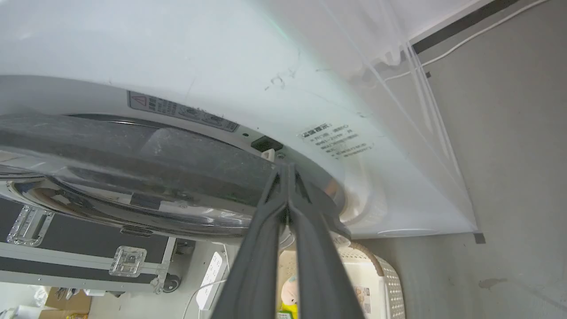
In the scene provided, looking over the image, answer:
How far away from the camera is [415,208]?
0.871 feet

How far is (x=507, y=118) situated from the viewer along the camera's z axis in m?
0.443

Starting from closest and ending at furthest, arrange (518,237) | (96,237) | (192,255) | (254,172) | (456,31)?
(254,172) < (518,237) < (456,31) < (96,237) < (192,255)

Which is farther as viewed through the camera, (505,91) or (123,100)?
(505,91)

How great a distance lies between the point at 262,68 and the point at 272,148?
9.1 cm

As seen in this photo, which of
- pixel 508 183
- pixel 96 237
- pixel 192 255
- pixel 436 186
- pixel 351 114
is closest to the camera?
pixel 351 114

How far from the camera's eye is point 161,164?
12.1 centimetres

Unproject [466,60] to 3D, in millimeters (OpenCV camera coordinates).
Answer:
(484, -255, 546)

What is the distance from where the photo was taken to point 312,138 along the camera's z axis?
14.3cm

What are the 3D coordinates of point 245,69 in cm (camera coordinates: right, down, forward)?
(-1.6, -4.0, 9.8)

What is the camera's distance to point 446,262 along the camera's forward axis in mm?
433

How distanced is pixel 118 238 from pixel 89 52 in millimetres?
1138

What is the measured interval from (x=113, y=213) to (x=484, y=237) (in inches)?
27.70

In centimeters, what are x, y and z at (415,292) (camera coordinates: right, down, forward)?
(28.7, 28.9, 45.1)

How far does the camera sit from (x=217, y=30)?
0.270 feet

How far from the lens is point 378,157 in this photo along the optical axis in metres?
0.159

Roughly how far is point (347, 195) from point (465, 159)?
0.415 metres

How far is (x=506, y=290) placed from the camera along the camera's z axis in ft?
1.164

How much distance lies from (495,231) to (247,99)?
21.30 inches

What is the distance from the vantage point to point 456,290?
0.406 metres

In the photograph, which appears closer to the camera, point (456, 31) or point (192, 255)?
point (456, 31)

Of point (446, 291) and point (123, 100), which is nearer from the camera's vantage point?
point (123, 100)
